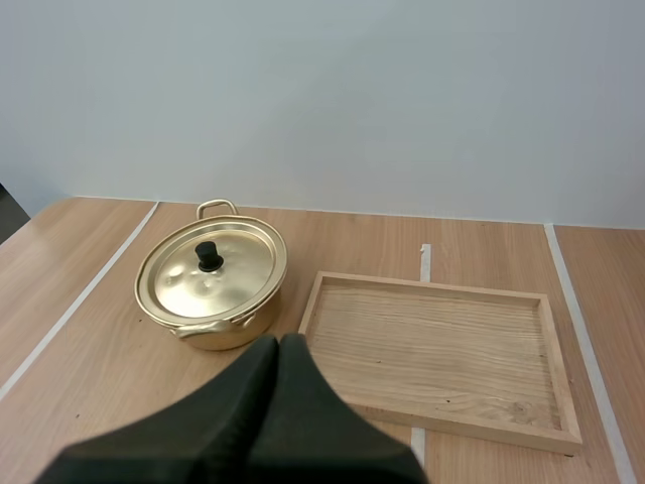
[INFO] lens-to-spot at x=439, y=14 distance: 39.8 cm
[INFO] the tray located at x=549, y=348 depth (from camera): 38.5 cm
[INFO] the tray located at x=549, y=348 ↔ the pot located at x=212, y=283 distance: 34.9 cm
